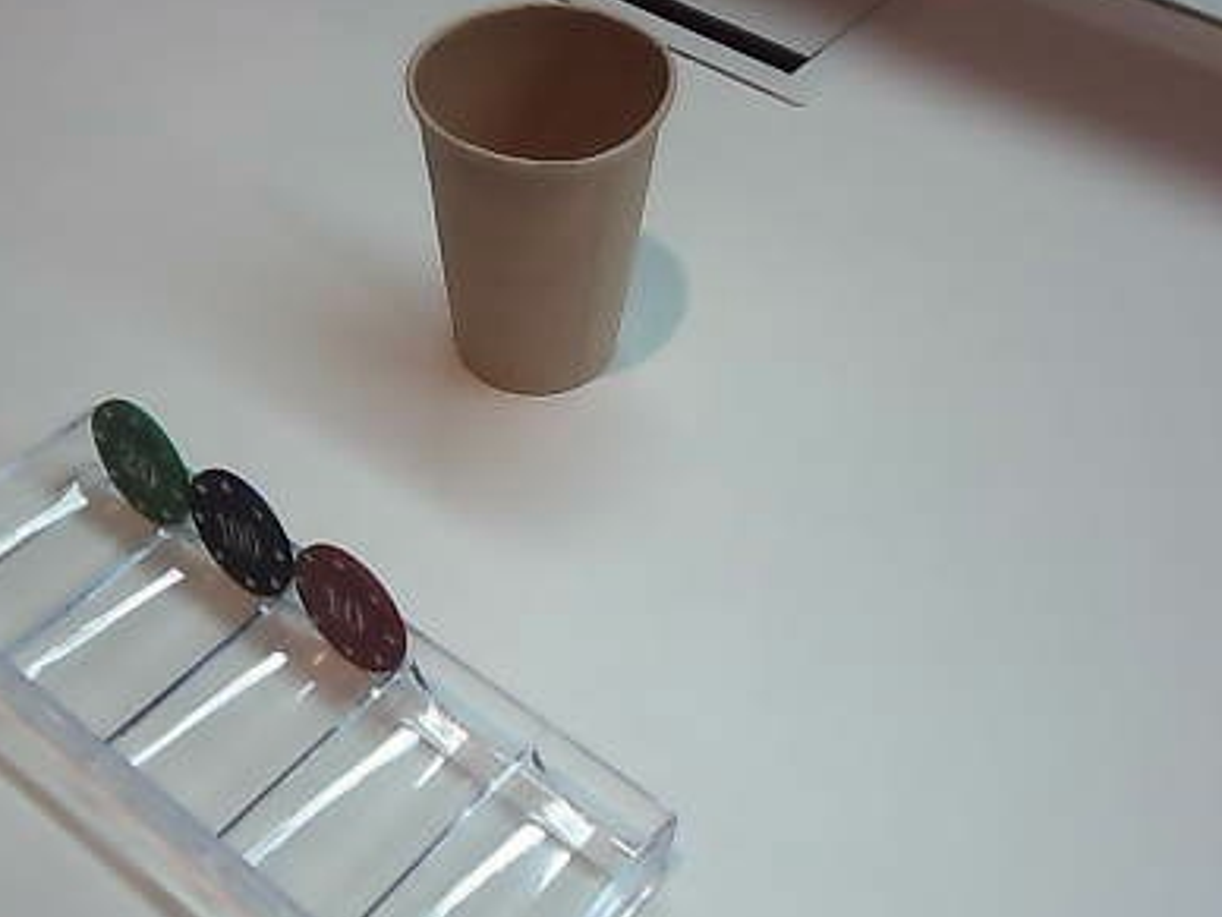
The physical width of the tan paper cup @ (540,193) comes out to 60 millimeters.
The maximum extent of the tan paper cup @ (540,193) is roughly 110 millimeters.
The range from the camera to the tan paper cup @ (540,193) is 374 millimeters.
